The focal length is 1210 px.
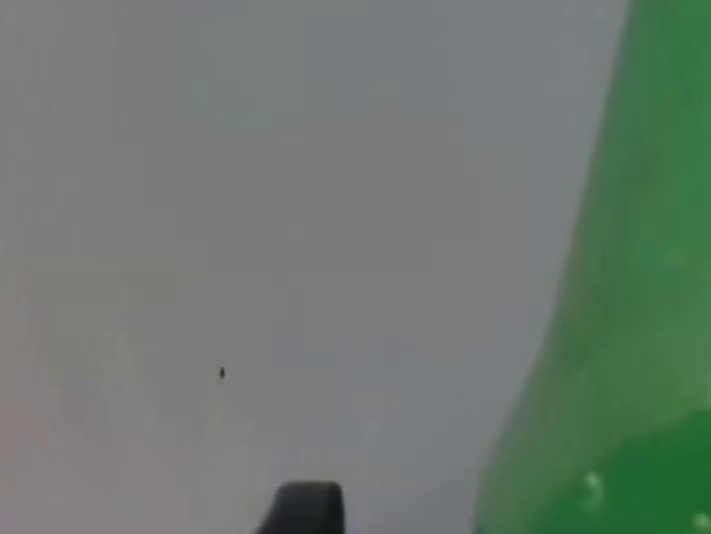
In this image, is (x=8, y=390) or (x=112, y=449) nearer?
(x=8, y=390)

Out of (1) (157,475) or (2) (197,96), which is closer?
(2) (197,96)

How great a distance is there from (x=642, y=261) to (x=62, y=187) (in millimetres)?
192

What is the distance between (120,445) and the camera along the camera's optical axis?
0.294 meters

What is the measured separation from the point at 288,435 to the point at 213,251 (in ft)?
0.197

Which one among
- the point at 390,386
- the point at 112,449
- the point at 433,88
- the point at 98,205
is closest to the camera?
the point at 98,205

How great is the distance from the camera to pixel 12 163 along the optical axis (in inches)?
10.13

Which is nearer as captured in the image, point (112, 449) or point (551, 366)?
point (112, 449)

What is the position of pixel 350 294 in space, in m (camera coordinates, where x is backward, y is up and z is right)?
(-0.323, -0.007, -0.001)

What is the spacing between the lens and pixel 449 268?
1.123 ft

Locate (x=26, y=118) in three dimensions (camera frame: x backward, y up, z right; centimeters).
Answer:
(-25.6, 3.1, -6.9)

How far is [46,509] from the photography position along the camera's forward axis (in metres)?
0.287

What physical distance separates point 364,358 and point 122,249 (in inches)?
3.26

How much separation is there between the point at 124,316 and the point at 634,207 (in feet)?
0.572

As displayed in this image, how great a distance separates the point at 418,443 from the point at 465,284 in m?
0.049

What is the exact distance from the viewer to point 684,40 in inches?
14.74

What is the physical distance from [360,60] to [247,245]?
54mm

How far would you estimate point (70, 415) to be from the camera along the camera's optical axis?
0.283 m

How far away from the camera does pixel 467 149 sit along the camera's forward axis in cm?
33.3

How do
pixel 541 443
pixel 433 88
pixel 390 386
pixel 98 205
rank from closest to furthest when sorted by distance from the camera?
pixel 98 205 → pixel 433 88 → pixel 390 386 → pixel 541 443

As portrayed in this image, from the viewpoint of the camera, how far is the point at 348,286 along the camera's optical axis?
32.2cm

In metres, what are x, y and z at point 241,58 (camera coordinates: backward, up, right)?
(-0.282, 0.049, -0.027)

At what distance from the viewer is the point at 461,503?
0.374m
